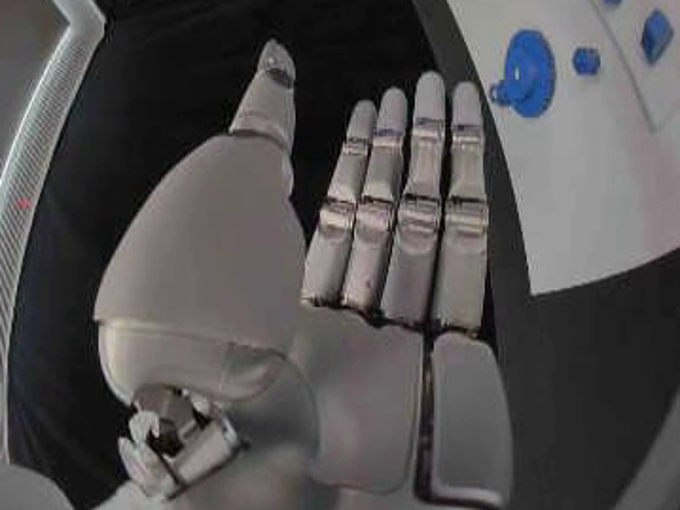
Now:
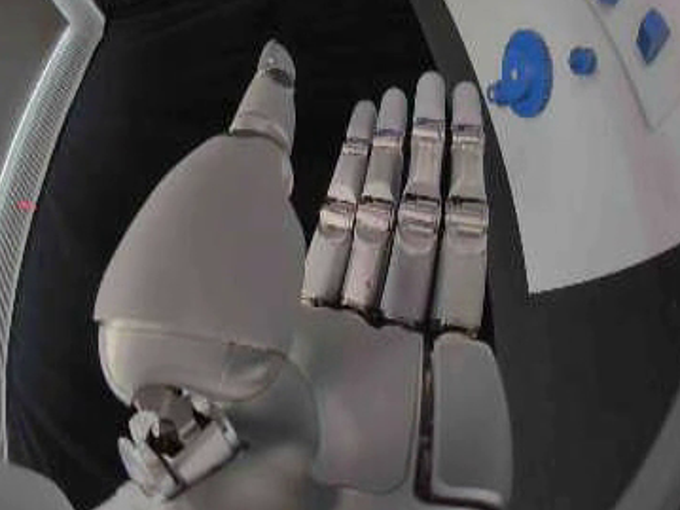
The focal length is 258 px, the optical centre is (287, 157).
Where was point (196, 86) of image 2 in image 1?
[196, 86]
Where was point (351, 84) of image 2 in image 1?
[351, 84]
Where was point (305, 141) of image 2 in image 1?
[305, 142]
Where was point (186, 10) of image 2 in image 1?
[186, 10]
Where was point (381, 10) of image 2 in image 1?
[382, 10]
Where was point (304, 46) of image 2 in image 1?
[303, 46]
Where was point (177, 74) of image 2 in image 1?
[177, 74]
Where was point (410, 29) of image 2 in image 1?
[410, 28]
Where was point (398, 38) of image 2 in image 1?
[399, 38]
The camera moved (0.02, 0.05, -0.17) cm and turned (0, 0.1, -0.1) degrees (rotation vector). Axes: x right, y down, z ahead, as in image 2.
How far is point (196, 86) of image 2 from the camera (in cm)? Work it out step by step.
Match in image 1: (196, 86)
Lens distortion: too large to triangulate
Depth: about 102.4 cm
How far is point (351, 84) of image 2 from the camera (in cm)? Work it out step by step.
Match in image 1: (351, 84)
Lens distortion: too large to triangulate
Depth: about 80.4 cm
